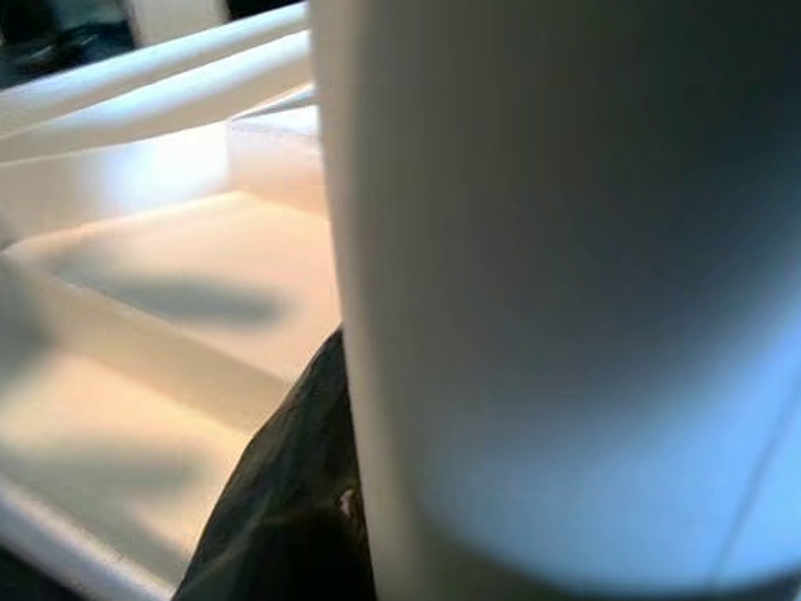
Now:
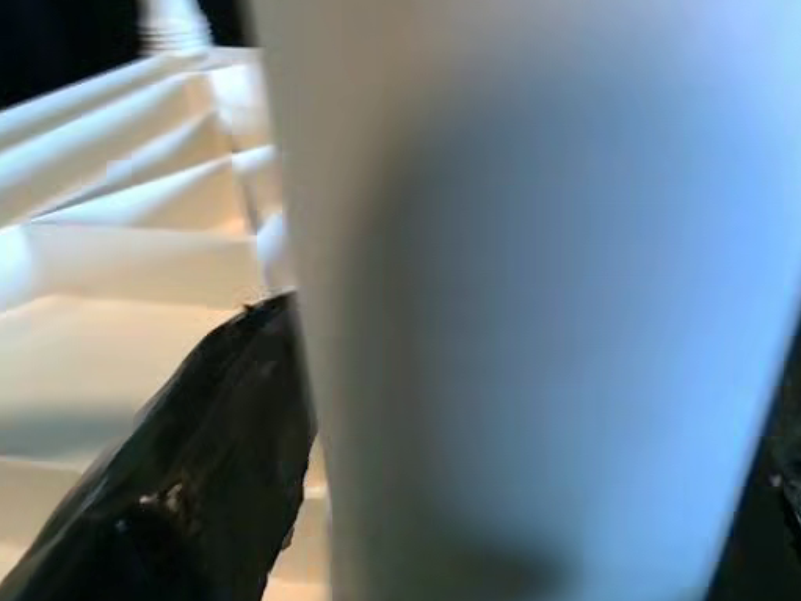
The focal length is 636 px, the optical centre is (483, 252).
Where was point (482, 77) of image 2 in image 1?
out of view
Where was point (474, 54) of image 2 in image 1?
out of view
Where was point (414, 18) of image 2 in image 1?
out of view
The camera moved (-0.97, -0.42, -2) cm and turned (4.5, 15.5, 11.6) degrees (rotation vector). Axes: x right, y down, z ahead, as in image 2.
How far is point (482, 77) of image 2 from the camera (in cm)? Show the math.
Match in image 1: out of view, so can't triangulate
Depth by eye ≈ 5.9 cm
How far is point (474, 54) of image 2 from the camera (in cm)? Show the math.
Match in image 1: out of view, so can't triangulate
Depth by eye ≈ 5.9 cm
